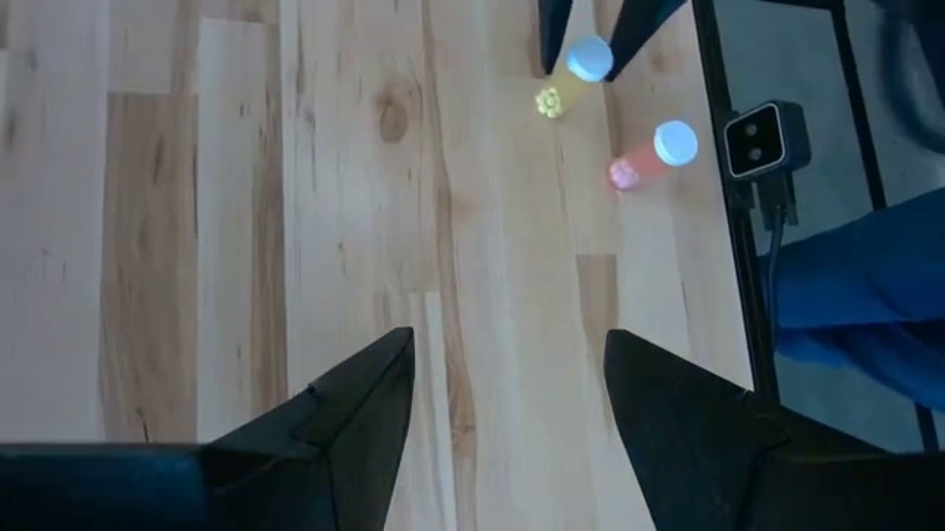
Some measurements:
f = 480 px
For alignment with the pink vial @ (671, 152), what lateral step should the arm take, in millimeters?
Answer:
Measured left/right from the fingertips, the pink vial @ (671, 152) sits 105 millimetres to the right.
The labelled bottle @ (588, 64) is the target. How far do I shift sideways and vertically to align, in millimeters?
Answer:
In the plane normal to the approach direction, the tool must move to align with the labelled bottle @ (588, 64) by 54 millimetres to the right and 74 millimetres up.
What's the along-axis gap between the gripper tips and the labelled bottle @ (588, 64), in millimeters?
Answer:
In the pointing direction, the distance still to close between the jaws and the labelled bottle @ (588, 64) is 204 millimetres.
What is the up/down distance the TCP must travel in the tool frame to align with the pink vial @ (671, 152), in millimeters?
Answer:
According to the wrist camera, the pink vial @ (671, 152) sits relative to the claw's center line at 24 millimetres up.
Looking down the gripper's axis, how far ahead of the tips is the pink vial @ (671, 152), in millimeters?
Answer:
The gripper's remaining advance to be level with the pink vial @ (671, 152) is 195 millimetres.
